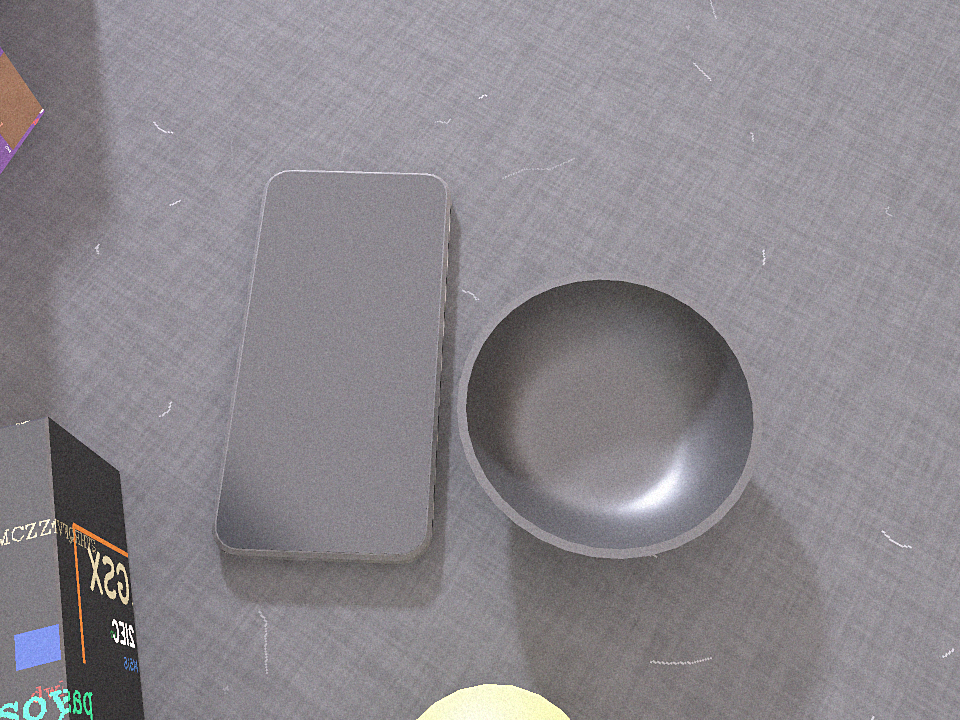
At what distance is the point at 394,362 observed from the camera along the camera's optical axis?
33.4cm

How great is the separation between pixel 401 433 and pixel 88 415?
0.385ft

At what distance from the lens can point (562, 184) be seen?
375 mm

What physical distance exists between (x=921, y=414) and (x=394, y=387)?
193 mm

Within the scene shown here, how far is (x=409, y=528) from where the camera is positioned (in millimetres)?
310

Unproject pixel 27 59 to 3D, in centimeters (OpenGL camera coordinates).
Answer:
(-20.0, 13.3, -40.2)

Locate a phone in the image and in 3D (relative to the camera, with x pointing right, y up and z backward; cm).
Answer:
(338,371), at (-5.2, -0.4, -33.3)

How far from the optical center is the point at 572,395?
1.093 feet

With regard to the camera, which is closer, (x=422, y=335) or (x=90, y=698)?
(x=90, y=698)

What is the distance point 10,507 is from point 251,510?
7.7 cm

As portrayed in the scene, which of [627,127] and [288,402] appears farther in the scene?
[627,127]

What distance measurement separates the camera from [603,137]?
0.384m

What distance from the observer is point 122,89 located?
39.5 cm

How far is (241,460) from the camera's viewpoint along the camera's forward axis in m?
0.320

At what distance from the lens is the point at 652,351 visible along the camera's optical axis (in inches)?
13.13

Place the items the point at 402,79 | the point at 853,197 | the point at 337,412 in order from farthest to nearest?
the point at 402,79
the point at 853,197
the point at 337,412

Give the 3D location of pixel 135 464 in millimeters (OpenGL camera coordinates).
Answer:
(-124, -38, -328)

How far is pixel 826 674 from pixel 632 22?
28.1 cm
